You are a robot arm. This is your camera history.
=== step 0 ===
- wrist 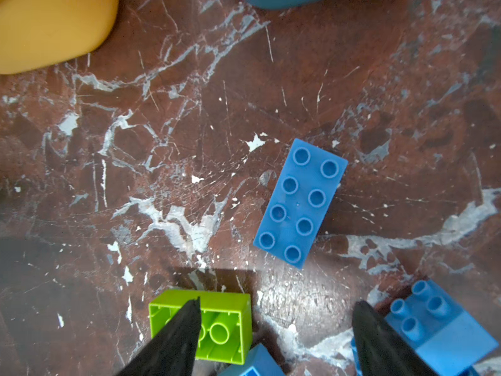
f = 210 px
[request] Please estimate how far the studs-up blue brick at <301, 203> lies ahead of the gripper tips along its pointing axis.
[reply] 4.2 cm
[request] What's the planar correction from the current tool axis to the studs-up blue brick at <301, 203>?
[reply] Right: 1.7 cm and up: 2.7 cm
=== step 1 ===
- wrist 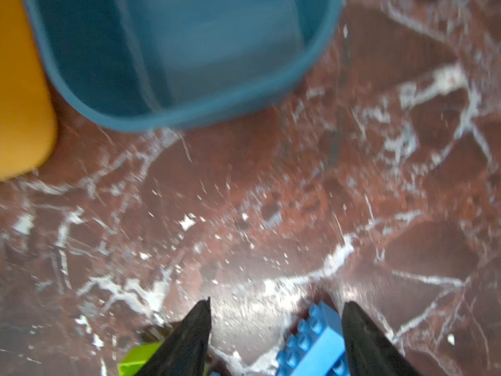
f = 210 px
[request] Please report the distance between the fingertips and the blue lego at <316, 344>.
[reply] 8.7 cm
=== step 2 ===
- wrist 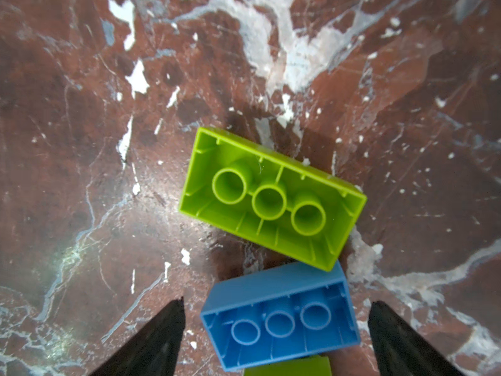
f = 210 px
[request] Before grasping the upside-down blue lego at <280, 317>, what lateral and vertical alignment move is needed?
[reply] Right: 0.4 cm and down: 0.6 cm
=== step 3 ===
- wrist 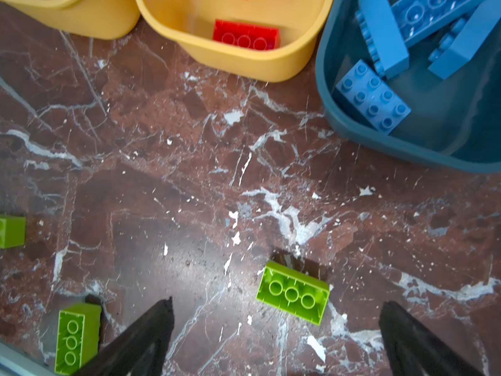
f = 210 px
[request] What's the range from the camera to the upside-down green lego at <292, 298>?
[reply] 20.1 cm
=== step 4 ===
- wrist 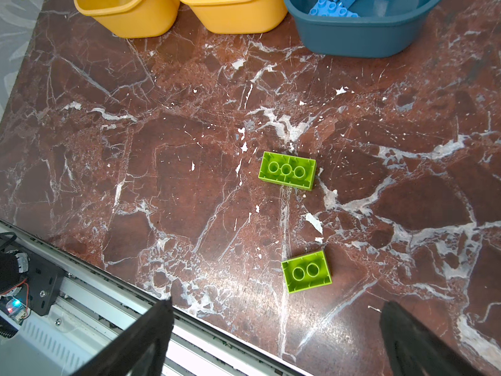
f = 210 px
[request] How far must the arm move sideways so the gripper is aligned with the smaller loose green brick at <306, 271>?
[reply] Right: 3.9 cm
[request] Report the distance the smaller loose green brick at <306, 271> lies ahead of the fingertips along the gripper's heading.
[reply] 10.9 cm
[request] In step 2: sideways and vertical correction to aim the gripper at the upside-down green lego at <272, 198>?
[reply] Right: 0.1 cm and up: 4.6 cm
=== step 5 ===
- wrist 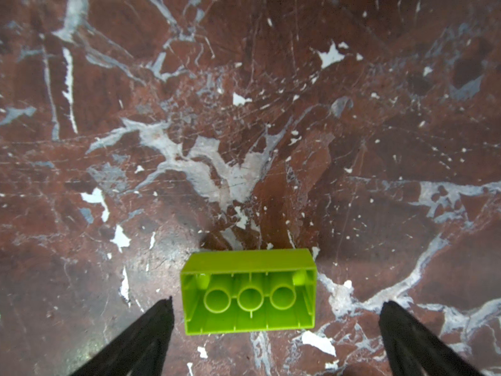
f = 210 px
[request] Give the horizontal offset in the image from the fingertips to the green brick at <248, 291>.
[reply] Left: 1.1 cm
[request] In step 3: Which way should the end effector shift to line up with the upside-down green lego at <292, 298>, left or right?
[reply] Right
